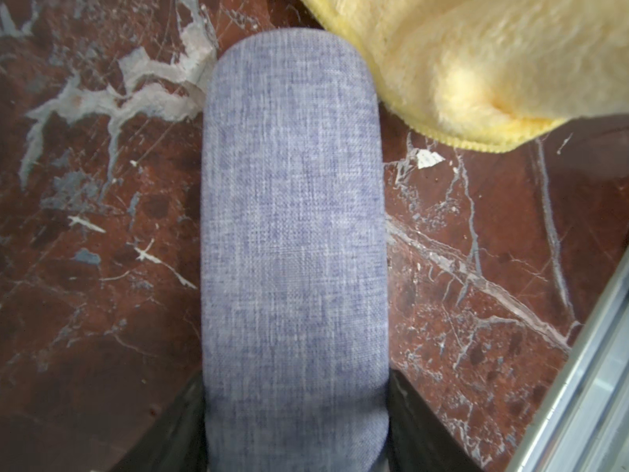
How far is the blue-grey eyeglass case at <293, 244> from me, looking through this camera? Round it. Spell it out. eight centimetres
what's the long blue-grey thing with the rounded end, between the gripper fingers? It looks like a fabric-covered eyeglass case.
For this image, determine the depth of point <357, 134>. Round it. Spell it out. nine centimetres
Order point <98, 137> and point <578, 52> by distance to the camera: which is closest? point <578, 52>
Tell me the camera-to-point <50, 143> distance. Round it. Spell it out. nine centimetres
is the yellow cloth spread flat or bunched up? bunched up
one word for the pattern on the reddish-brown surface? Veined
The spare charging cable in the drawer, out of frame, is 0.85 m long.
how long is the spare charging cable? The spare charging cable is 0.85 m long.
